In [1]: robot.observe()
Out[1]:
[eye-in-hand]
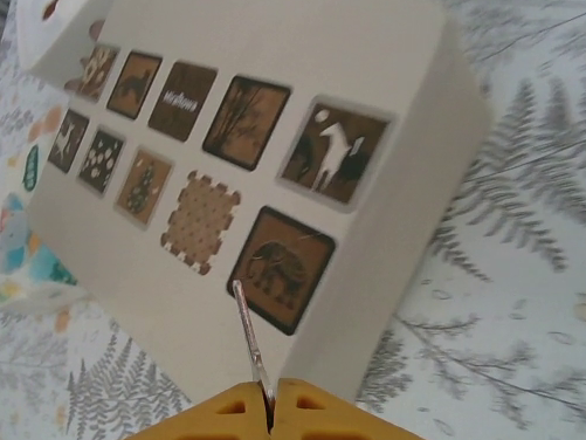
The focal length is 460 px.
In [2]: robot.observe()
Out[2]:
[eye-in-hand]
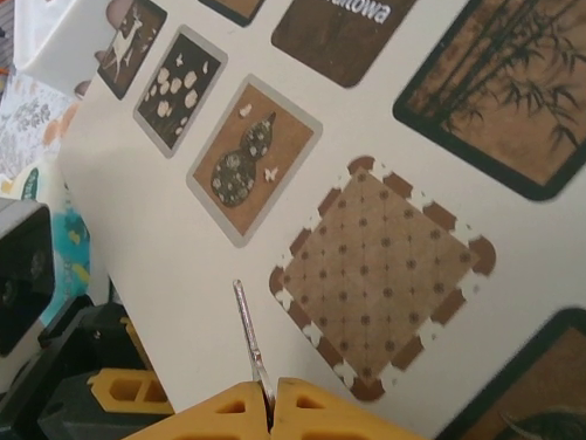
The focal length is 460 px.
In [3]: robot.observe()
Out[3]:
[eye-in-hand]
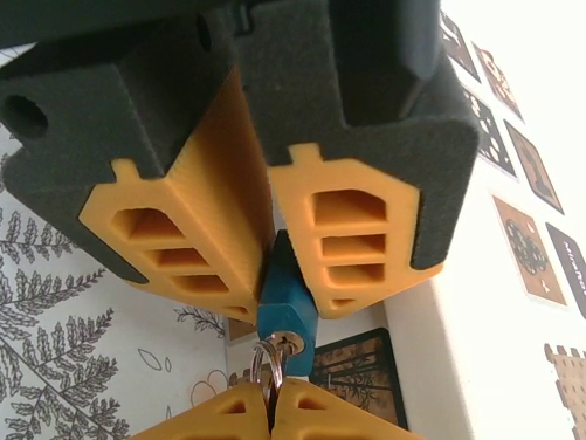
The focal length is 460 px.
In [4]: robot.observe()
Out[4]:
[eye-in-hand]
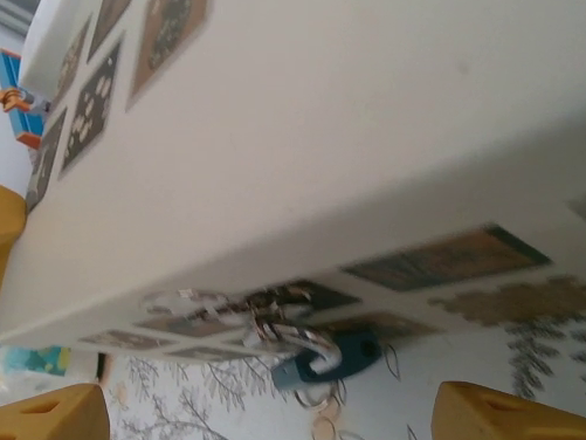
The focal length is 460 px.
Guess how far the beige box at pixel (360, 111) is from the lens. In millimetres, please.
54
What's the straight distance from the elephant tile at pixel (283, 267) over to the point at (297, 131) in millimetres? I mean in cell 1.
55
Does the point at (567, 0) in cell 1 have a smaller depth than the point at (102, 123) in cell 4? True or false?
False.
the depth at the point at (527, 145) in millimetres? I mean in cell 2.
83
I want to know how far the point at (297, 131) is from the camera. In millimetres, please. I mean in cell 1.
186
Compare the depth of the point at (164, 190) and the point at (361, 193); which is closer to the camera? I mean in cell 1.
point at (361, 193)
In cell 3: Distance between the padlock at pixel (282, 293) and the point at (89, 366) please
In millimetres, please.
67
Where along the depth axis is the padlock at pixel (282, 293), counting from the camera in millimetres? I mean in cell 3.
92
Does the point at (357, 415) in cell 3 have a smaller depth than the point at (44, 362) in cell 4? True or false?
True.
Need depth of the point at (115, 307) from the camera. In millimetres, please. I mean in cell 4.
96
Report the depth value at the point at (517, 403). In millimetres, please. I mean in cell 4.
80
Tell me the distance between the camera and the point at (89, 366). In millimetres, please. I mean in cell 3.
122
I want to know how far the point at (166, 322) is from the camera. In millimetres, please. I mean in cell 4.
108
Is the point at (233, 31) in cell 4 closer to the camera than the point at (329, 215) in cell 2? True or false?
True.
